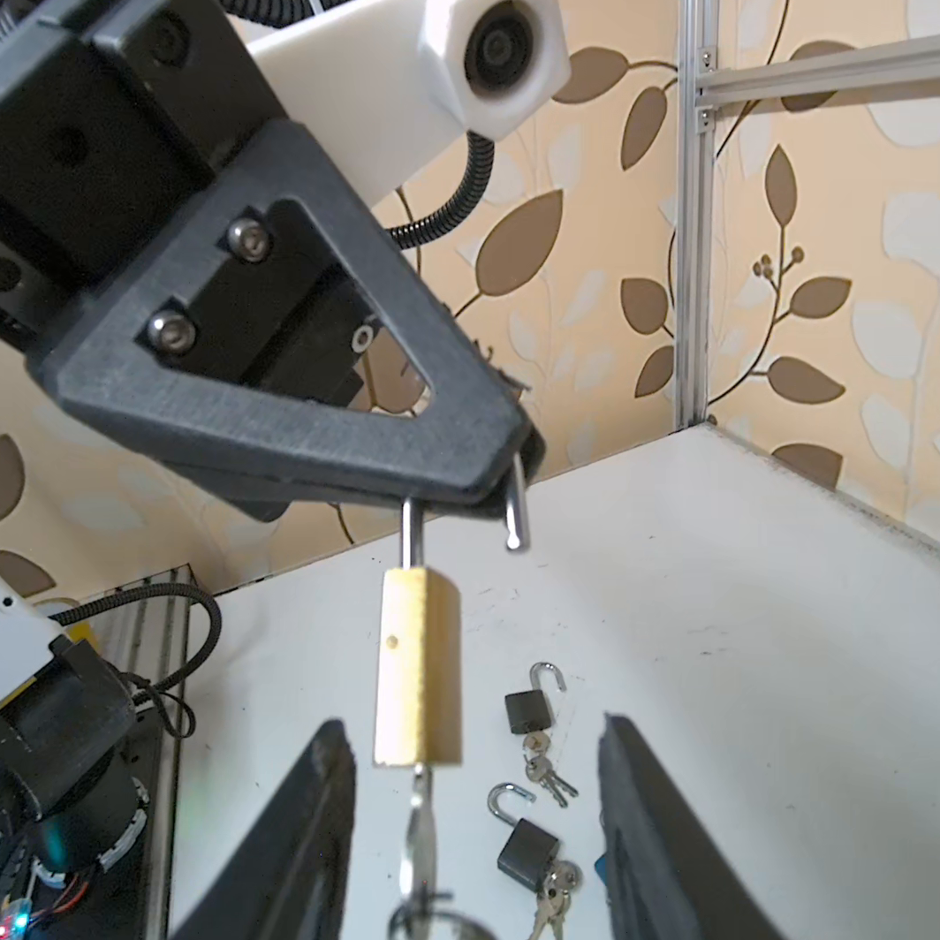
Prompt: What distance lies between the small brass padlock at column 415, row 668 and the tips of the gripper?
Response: 2.3 cm

